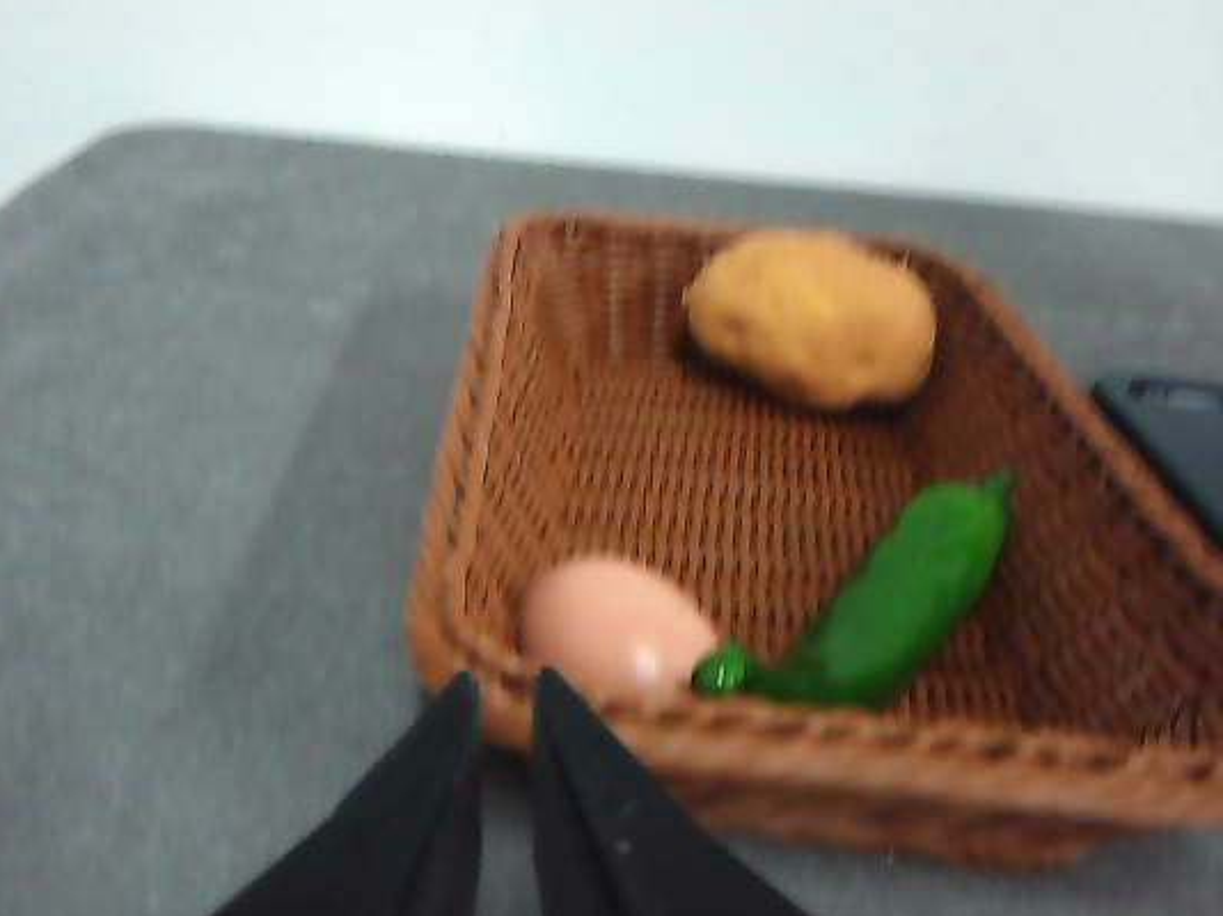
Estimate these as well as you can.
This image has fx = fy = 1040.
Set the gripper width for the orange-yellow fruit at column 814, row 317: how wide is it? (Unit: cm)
Approximately 9.2 cm

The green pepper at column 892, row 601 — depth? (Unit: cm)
Approximately 27.3 cm

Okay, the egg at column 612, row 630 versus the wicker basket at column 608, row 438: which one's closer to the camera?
The egg

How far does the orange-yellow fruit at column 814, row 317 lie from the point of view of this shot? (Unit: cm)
Approximately 37.7 cm

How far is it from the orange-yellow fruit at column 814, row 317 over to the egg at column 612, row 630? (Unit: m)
Approximately 0.182 m

